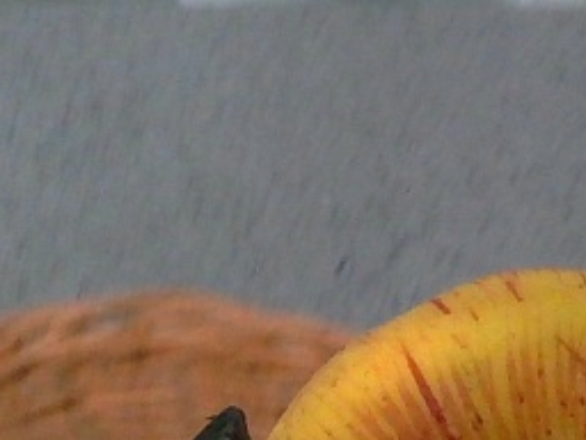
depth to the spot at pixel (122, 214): 32.0 cm
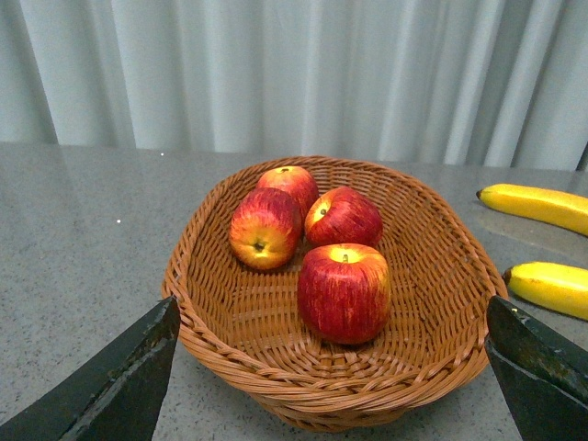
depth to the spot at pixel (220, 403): 23.5 cm
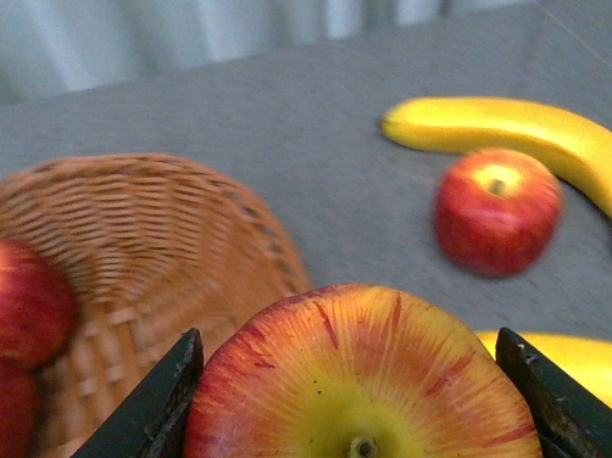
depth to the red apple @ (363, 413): 7.6 cm
